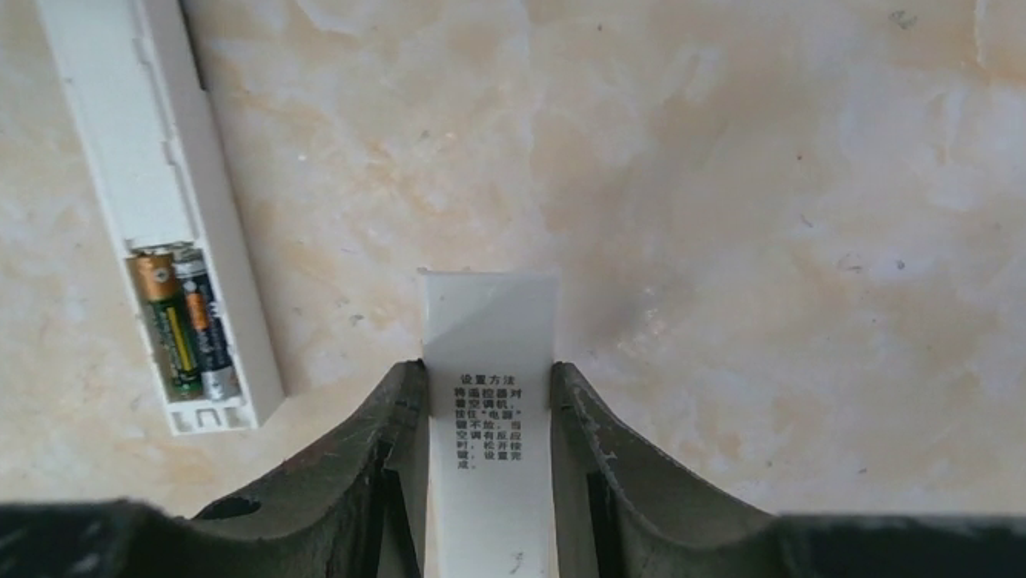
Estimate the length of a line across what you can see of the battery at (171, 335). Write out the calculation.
Physical size ≈ 4.4 cm
Edges: (151, 255), (187, 398)
Size in pixels = √((187 − 151)² + (398 − 255)²) = 147 px
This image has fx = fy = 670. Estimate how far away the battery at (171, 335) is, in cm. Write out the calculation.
Distance = focal length × physical size ÷ size in pixels = 670 × 4.4 ÷ 147 = 20.1 cm
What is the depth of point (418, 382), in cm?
13.0
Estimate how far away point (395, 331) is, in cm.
21.0
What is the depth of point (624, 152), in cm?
18.7
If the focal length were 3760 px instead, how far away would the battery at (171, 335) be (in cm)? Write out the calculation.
Distance = focal length × physical size ÷ size in pixels = 3760 × 4.4 ÷ 147 = 112.5 cm
